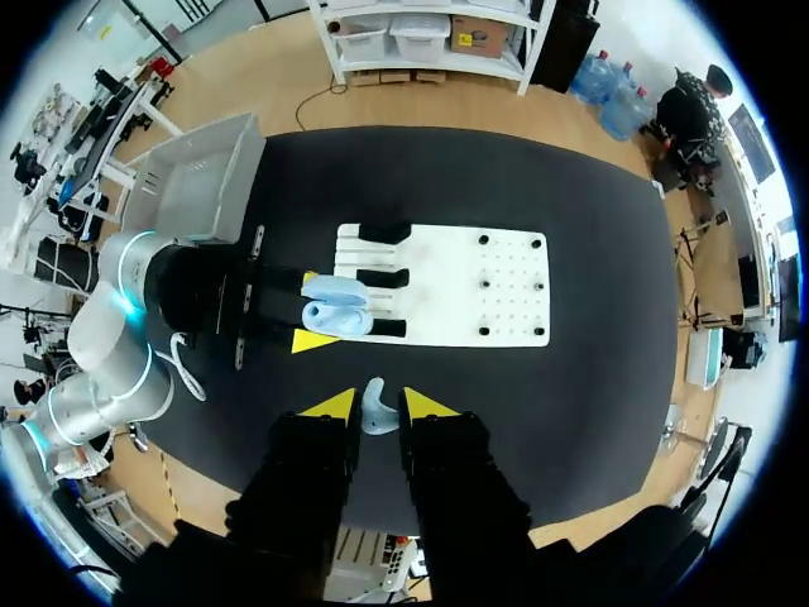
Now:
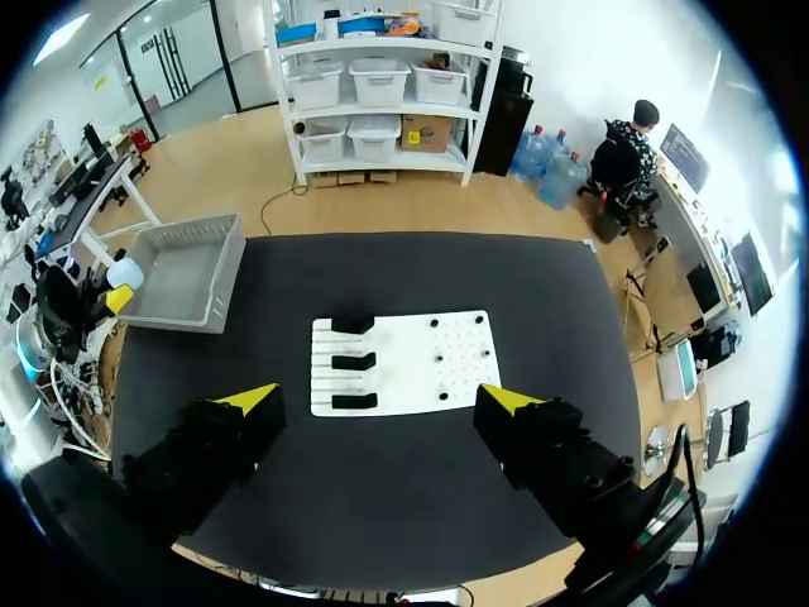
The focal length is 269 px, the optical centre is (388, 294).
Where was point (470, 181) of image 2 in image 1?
[527, 92]
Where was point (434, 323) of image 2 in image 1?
[483, 239]
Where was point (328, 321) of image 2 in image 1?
[355, 227]
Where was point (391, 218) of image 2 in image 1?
[438, 118]
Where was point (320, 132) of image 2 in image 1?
[359, 30]
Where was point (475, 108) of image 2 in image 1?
[535, 18]
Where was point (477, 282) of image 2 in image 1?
[536, 198]
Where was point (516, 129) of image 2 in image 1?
[579, 49]
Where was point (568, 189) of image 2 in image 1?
[630, 123]
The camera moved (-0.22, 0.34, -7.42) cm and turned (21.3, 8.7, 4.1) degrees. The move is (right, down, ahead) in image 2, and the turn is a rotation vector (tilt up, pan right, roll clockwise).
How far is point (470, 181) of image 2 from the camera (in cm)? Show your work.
Same point in image 1: (527, 92)
Lens distortion: too large to triangulate
Depth by eye ≈ 177.0 cm
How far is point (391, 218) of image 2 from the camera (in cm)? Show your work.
Same point in image 1: (438, 118)
Lens distortion: too large to triangulate
Depth by eye ≈ 156.9 cm
